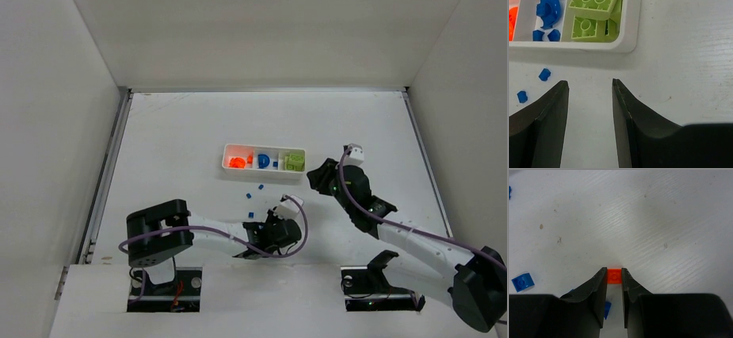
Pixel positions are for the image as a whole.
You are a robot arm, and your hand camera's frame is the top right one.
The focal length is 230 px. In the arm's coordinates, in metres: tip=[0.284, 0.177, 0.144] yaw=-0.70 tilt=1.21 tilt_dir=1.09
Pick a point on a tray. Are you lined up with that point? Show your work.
Tray: pixel (632, 1)
Spot straight below the gripper: (651, 98)
Gap right in the image ≈ 0.003 m
Gap up in the image ≈ 0.096 m
Image right, in the arm's axes = (cos(yaw), sin(yaw)) = (cos(-0.70), sin(-0.70)) = (0.765, -0.644)
Image up, in the arm's axes = (-sin(yaw), cos(yaw)) = (0.644, 0.765)
Move = gap right * image right + gap up * image up = 0.003 * (0.765, -0.644) + 0.096 * (0.644, 0.765) = (0.064, 0.072) m
Target = tip + move = (0.284, 0.177) + (0.064, 0.072) = (0.348, 0.249) m
Distance to move = sqrt(0.064^2 + 0.072^2) = 0.096 m
Lined up (within 0.02 m)? 0.096 >= 0.02, so no
